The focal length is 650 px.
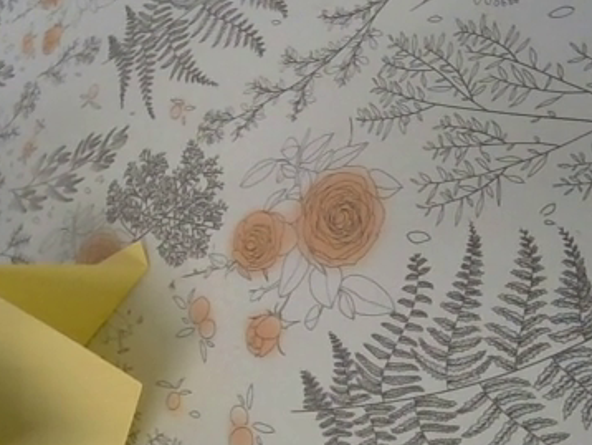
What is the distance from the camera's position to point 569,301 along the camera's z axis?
0.654ft

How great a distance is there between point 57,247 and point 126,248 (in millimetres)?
59

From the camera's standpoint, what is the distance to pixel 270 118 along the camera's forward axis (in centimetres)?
29.0

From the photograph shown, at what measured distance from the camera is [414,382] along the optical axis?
22.4cm

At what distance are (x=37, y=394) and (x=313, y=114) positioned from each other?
172mm

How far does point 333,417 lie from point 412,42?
14.6cm

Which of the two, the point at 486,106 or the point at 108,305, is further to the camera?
the point at 108,305

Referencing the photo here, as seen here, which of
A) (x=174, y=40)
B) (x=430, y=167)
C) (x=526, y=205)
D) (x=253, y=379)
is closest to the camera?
(x=526, y=205)

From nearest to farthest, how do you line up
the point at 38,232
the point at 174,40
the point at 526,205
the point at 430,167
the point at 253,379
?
1. the point at 526,205
2. the point at 430,167
3. the point at 253,379
4. the point at 174,40
5. the point at 38,232

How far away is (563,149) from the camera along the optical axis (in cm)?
21.1

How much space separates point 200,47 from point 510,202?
0.180 meters

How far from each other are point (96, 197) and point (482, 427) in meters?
0.236

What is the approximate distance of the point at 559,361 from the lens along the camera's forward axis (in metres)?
0.197

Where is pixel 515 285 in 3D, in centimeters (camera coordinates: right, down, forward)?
(7.2, 2.1, 21.0)

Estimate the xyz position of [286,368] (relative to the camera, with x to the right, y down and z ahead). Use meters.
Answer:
(-0.004, 0.058, 0.257)

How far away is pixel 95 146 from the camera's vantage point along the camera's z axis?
1.190ft

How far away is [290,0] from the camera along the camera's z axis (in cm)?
29.8

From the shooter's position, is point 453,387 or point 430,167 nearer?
point 453,387

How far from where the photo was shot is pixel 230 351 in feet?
0.905

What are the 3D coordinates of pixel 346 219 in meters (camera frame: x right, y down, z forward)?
(0.020, -0.001, 0.255)

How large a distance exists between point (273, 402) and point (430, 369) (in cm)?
6.9

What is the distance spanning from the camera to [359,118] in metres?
0.262

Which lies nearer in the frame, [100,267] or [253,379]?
[253,379]
